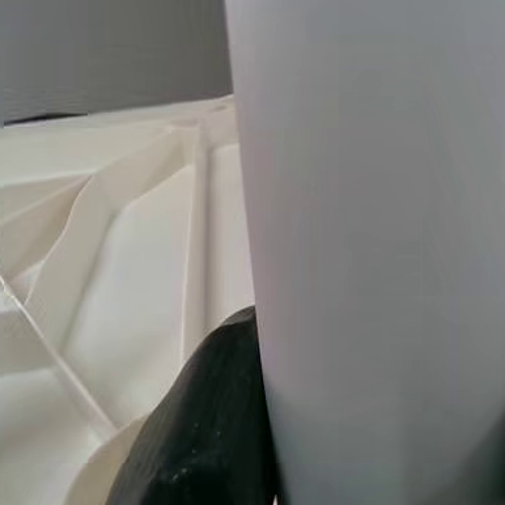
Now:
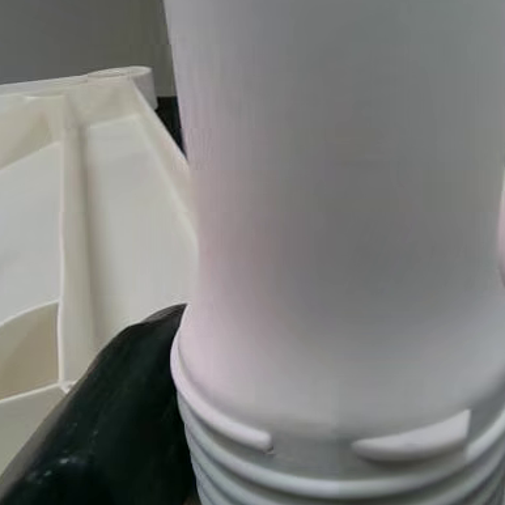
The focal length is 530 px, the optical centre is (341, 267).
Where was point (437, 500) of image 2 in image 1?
out of view
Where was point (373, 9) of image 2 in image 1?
out of view
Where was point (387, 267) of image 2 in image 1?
out of view
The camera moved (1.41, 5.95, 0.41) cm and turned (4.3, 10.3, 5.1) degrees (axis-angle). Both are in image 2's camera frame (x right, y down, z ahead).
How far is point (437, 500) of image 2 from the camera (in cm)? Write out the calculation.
Match in image 1: out of view, so can't triangulate
Depth by eye ≈ 6.0 cm
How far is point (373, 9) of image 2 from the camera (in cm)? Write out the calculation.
Match in image 1: out of view, so can't triangulate
Depth by eye ≈ 4.7 cm
